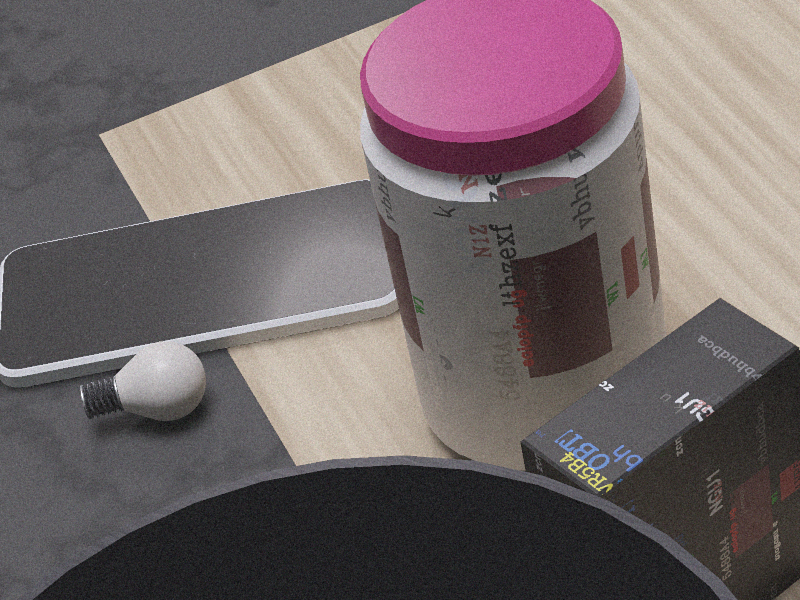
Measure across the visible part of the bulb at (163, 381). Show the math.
Physical size ≈ 3.5 cm
Opposite edges: (98, 381), (205, 381)
Apparent size = 205 - 98 = 107 px
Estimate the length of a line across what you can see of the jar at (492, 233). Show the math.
Physical size ≈ 7.7 cm
Opposite edges: (385, 246), (652, 216)
Apparent size = sqrt((652 - 385)^2 + (246 - 216)^2) = 269 px
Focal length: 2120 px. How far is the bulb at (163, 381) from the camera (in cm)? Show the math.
Distance = focal length * physical size / apparent size = 2120 * 3.5 / 107 = 69.3 cm
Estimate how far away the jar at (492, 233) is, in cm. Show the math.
Distance = focal length * physical size / apparent size = 2120 * 7.7 / 269 = 60.7 cm
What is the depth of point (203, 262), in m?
0.736
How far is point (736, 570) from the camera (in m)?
0.577
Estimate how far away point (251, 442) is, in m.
0.679
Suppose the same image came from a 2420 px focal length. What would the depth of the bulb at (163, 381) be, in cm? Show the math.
Distance = focal length * physical size / apparent size = 2420 * 3.5 / 107 = 79.2 cm
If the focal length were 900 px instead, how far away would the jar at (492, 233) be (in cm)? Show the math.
Distance = focal length * physical size / apparent size = 900 * 7.7 / 269 = 25.8 cm
